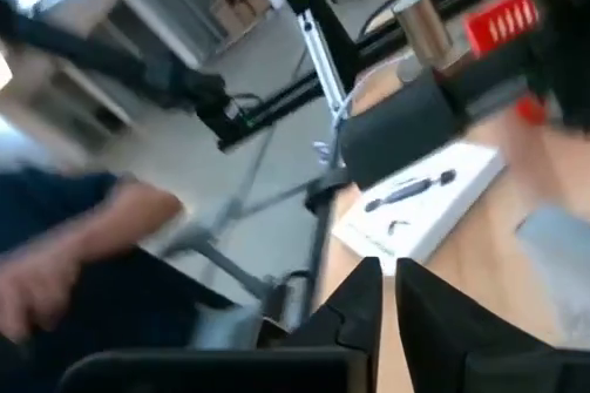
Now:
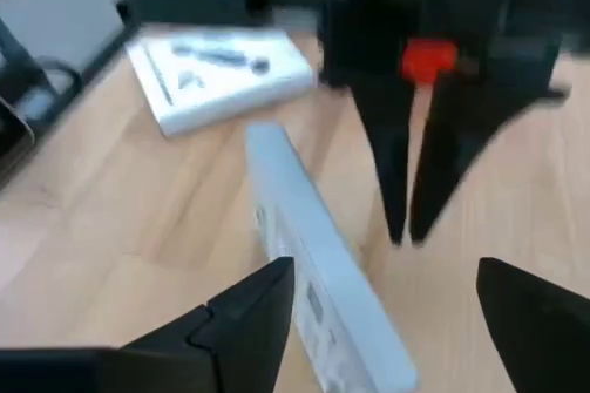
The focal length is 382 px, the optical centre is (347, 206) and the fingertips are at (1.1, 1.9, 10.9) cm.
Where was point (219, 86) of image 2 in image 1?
[424, 215]
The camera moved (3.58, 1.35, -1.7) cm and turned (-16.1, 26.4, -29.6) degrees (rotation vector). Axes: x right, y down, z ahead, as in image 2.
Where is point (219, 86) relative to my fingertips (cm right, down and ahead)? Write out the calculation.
In image 1: (424, 215)
Lens distortion: small
With the camera's turn undone = (424, 215) rotated by (16.1, -26.4, 29.6) degrees = (265, 100)
Shift in x = 265 − 219 = 46 px
Pixels from centre = 265 − 347 = -82 px
Depth = (focal length × move right − pixels from centre × move ahead) / shift = (382 × 3.58 − (-82) × (-1.7)) / 46 = (1367.56 − 139.4) / 46 = 1228.16 / 46 = 26.7 cm
Right of the camera = (x − centre x) × depth / focal length = (219 − 347) × 26.7 / 382 = -8.9 cm
Down from the camera = (y − centre y) × depth / focal length = (86 − 206) × 26.7 / 382 = -8.4 cm
Offset = (right, down, depth) − fingertips = (-8.9, -8.4, 26.7) − (1.1, 1.9, 10.9) = (-10.0, -10.3, 15.8) cm
If I closed now, would that point be between the fingertips? no
